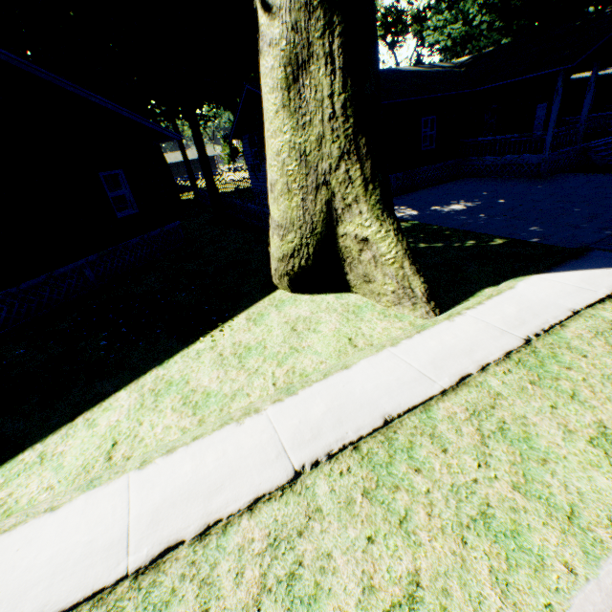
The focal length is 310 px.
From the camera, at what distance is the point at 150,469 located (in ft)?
12.3

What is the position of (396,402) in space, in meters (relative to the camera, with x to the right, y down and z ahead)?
(1.21, 1.28, 4.09)

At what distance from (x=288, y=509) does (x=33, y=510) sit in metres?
3.00

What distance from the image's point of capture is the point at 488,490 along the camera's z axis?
9.69 ft

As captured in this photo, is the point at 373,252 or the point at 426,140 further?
the point at 426,140

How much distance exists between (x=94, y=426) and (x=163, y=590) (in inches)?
116

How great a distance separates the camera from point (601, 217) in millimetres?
9133

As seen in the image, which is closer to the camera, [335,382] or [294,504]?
[294,504]

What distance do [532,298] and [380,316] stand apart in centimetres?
280

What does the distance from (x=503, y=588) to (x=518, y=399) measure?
2120 mm

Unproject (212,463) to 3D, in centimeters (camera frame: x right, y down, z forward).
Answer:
(-113, 190, 370)

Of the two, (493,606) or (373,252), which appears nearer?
(493,606)

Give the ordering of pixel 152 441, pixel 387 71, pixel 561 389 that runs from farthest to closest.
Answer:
pixel 387 71 > pixel 152 441 > pixel 561 389

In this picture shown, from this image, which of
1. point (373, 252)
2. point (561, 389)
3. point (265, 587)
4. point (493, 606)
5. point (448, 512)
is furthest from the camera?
point (373, 252)

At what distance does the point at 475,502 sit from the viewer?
113 inches

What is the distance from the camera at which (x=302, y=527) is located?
2920 millimetres

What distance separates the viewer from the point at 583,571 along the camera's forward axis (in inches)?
92.3

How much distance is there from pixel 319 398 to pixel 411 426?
1.27 meters

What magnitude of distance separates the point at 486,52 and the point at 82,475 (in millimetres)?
28054

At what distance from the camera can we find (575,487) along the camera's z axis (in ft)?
9.37

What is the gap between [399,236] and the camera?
6.11m

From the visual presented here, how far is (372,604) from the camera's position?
7.76 ft

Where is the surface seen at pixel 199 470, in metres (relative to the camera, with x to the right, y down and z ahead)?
(-1.27, 1.96, 3.64)
